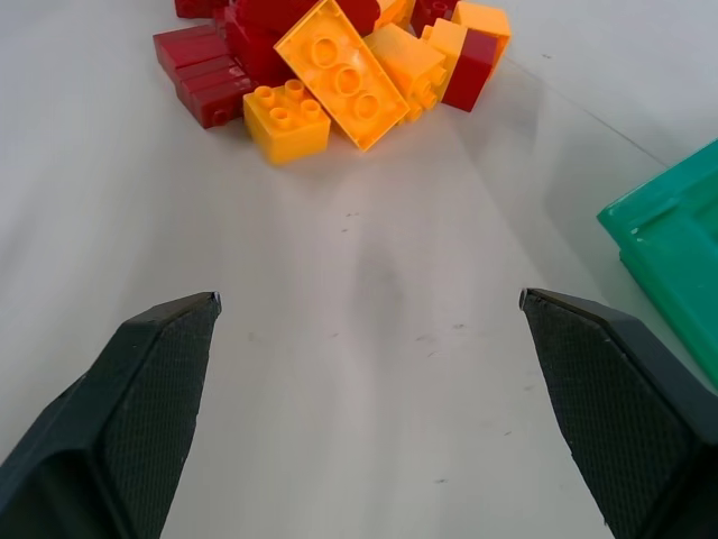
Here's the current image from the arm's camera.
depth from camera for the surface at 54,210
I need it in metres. 0.181 m.
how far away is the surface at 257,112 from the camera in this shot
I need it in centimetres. 19.7 cm.
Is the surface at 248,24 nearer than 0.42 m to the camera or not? Yes.
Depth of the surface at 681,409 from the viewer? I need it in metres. 0.058 m.
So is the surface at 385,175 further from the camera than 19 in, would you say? No.
